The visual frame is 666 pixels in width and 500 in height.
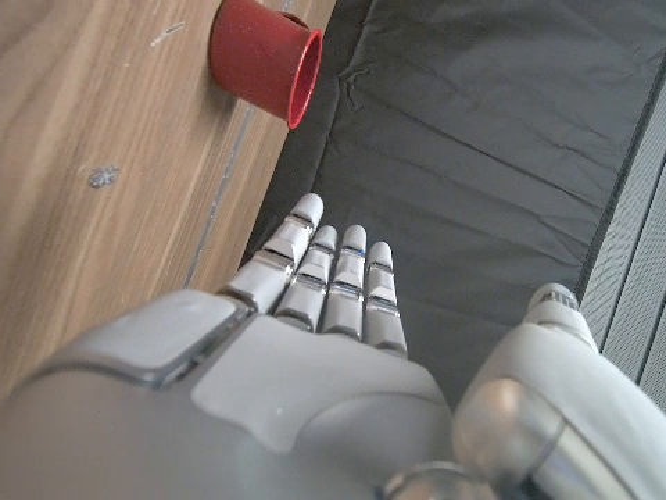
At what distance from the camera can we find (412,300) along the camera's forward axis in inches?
28.81

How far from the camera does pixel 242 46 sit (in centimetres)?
30.2

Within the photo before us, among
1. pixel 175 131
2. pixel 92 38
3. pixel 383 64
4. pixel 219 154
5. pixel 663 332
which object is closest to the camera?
pixel 92 38

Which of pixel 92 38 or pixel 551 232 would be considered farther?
pixel 551 232

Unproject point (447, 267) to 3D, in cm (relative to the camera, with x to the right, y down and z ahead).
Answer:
(28.9, 4.0, 73.1)

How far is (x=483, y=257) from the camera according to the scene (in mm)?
732

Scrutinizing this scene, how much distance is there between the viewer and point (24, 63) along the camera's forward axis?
6.55 inches

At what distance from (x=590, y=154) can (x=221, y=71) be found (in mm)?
891

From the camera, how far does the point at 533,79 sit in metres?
0.717

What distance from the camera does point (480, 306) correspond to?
73.8 centimetres

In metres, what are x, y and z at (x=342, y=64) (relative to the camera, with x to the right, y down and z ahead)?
(0.027, -0.381, 0.706)

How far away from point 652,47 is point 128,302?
1.254 metres

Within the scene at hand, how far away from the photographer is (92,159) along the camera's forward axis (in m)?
0.223

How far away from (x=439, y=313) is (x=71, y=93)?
2.338ft

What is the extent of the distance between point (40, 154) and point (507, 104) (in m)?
0.839

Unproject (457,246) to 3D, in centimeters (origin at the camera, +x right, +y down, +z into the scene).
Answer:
(31.3, -0.8, 72.9)

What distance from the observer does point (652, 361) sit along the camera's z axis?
37.92 inches

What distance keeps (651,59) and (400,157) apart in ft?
2.475

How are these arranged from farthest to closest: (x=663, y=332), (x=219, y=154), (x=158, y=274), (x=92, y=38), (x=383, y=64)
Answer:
(x=663, y=332) → (x=383, y=64) → (x=219, y=154) → (x=158, y=274) → (x=92, y=38)

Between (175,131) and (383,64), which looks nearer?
(175,131)

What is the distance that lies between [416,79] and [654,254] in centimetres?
122.4

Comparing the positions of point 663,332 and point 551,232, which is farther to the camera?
point 663,332

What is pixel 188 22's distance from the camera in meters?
0.263
